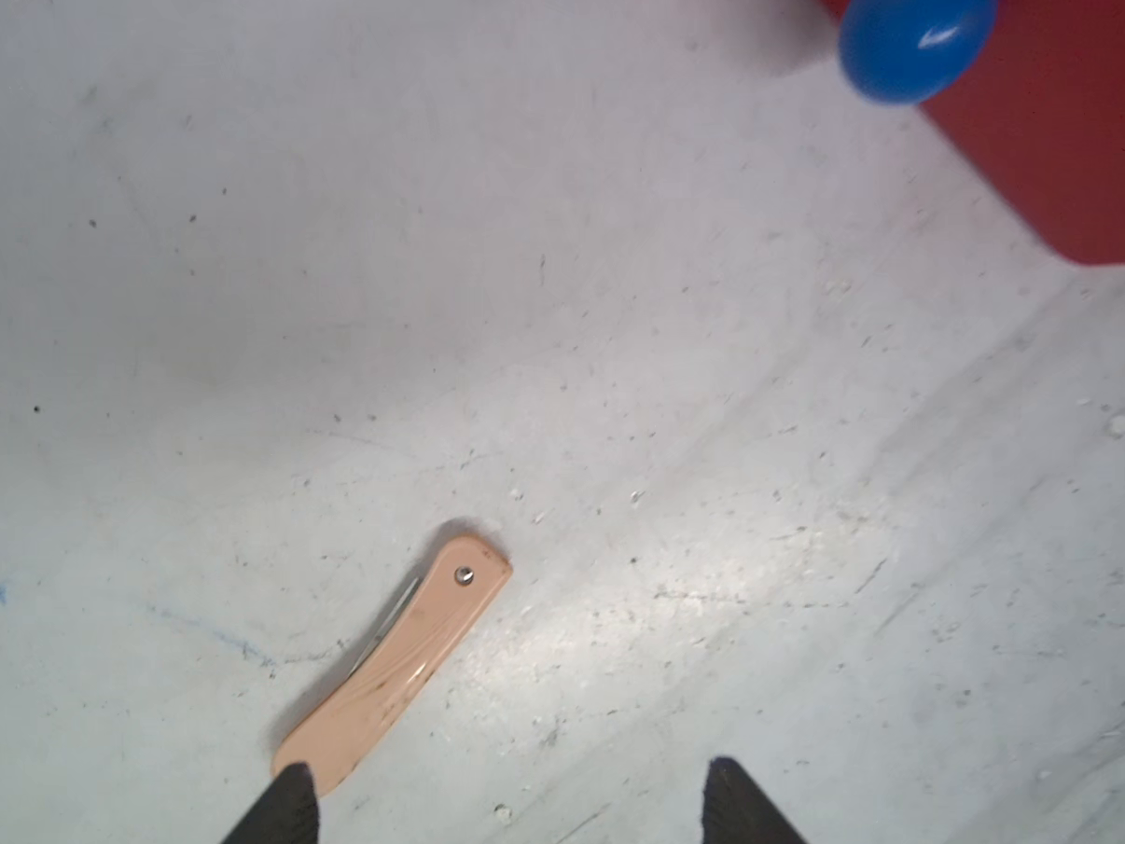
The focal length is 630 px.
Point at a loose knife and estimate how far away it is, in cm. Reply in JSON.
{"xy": [393, 670], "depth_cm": 19.7}
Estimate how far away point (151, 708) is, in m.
0.20
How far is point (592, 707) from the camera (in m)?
0.21
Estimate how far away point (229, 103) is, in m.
0.17
